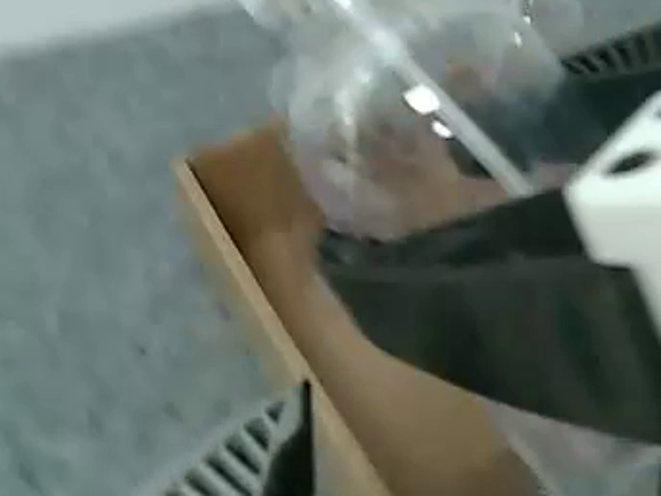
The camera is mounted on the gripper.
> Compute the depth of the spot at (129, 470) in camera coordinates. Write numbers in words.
Eleven inches.
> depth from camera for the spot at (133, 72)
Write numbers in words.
Seventeen inches.
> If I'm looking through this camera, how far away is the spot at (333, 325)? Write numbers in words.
Twelve inches.
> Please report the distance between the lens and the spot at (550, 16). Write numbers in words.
Eleven inches.
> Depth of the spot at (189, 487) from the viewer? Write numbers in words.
Four inches.
